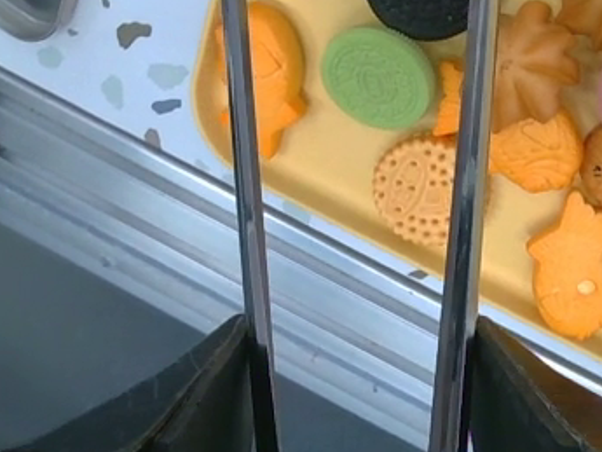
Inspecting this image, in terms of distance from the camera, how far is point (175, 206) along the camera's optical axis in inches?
13.54

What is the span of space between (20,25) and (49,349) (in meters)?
0.199

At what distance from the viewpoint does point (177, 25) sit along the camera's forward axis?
0.299 meters

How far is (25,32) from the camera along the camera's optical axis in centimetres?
32.4

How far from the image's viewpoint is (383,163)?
27.6cm

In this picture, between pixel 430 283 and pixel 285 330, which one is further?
pixel 285 330

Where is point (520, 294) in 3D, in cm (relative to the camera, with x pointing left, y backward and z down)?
(-9.4, -28.5, 2.9)

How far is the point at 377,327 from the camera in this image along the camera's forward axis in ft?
1.082

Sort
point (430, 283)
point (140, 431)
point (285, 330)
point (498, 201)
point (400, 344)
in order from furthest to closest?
point (285, 330) → point (400, 344) → point (430, 283) → point (498, 201) → point (140, 431)

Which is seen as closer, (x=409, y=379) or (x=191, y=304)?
(x=409, y=379)

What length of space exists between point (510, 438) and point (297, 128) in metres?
0.210

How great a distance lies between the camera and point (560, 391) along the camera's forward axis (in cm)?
9.6

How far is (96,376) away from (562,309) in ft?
0.935

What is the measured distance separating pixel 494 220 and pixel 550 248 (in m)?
0.027

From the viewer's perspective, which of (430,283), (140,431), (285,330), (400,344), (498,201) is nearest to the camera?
(140,431)

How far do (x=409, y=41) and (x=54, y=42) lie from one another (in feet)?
0.561

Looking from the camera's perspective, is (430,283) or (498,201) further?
(430,283)

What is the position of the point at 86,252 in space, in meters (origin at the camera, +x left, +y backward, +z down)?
(0.114, -0.381, 0.014)

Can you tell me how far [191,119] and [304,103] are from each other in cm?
6.0

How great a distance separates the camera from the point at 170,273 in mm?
364

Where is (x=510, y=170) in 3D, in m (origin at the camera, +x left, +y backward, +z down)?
(-0.077, -0.248, -0.021)

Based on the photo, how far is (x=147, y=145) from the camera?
1.097 ft

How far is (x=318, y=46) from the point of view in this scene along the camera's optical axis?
27.2 centimetres
